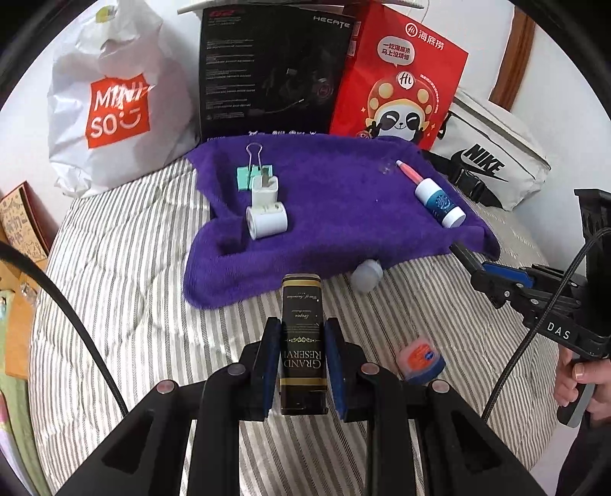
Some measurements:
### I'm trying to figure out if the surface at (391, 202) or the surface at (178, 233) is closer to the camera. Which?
the surface at (178, 233)

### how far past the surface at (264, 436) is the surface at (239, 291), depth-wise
51 mm

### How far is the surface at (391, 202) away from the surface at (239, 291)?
223 mm

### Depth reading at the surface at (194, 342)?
157 mm

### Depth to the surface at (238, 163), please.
276 mm

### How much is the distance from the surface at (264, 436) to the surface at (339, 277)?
145 mm

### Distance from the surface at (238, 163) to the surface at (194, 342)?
224 mm

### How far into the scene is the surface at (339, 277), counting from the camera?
208 mm

